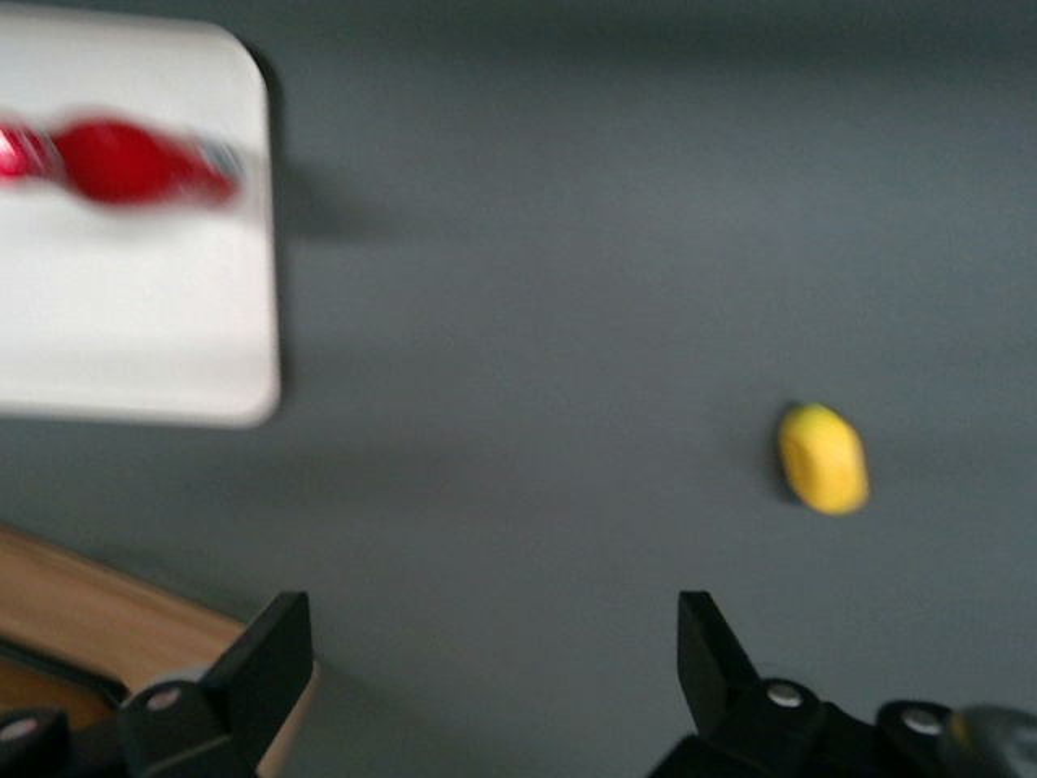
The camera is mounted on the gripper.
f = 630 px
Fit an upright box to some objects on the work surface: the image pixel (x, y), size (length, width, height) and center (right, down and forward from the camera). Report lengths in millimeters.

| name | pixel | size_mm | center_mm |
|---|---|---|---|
| yellow oval object | [822, 456] | [78, 49, 50] | [227, 50, 469] |

